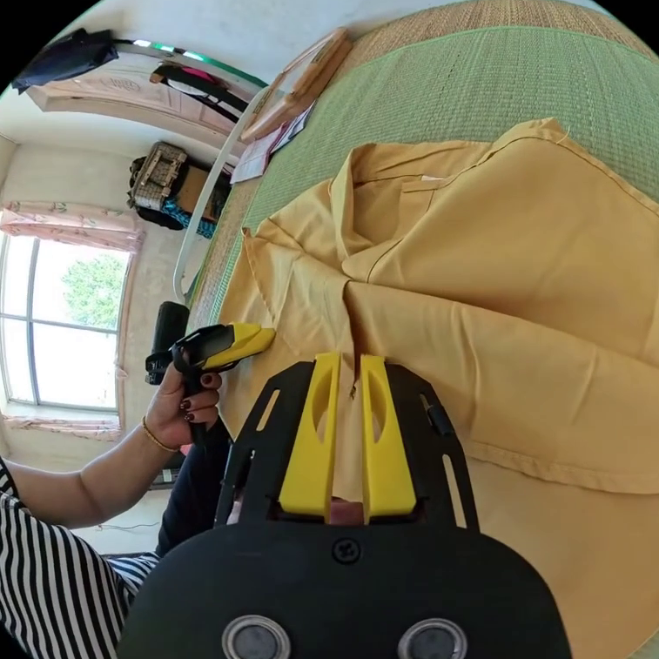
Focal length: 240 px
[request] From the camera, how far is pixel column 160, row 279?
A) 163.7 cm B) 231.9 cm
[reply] B
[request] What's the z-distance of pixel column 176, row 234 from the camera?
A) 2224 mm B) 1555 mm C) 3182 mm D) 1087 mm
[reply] A
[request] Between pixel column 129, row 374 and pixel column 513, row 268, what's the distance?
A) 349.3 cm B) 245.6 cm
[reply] A
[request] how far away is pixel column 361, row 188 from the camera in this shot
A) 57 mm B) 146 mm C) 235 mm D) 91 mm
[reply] C
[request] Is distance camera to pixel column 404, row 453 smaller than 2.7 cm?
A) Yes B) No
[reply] B
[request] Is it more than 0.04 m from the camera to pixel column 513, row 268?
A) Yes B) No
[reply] A
